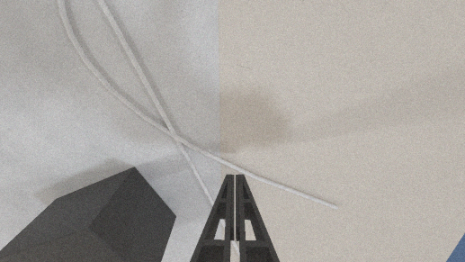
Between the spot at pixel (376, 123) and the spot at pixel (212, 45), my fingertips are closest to the spot at pixel (212, 45).
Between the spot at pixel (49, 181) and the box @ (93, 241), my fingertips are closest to the box @ (93, 241).
